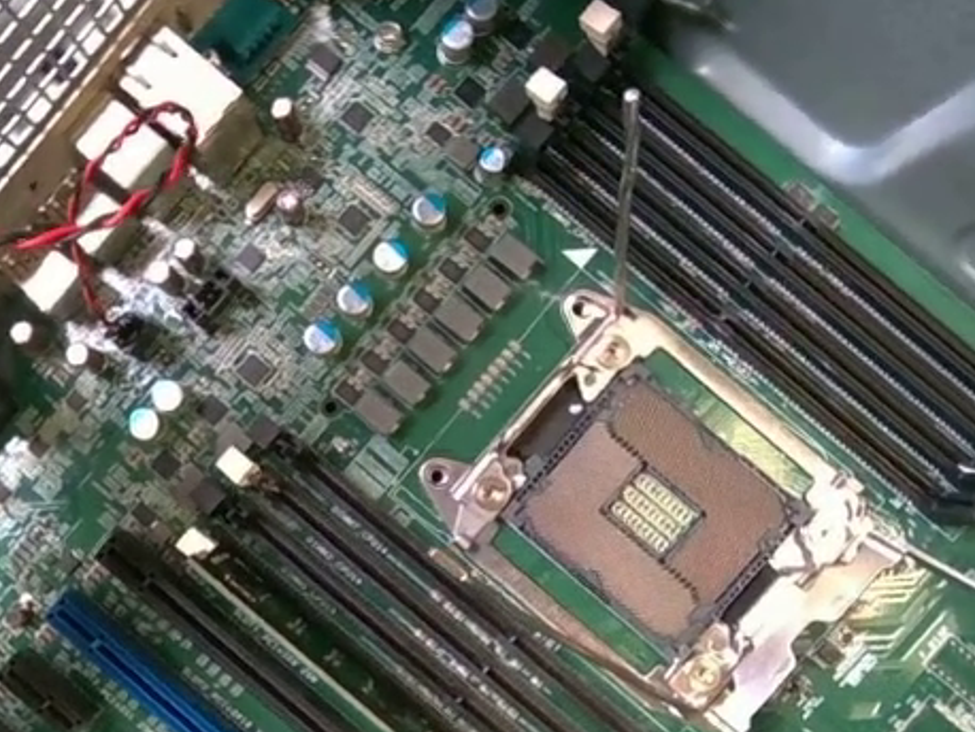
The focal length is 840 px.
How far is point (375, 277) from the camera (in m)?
0.215
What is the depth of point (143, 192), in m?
0.198
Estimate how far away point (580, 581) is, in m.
0.214
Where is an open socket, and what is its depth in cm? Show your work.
Location: (678, 496)
Endpoints: (563, 627), (755, 396)
Span in pixels = √((755 - 563)² + (627 - 396)²) = 300 px
Actual span ≈ 7.6 cm
Depth = focal length × actual span / span in pixels = 840 × 7.6 / 300 = 21.3 cm
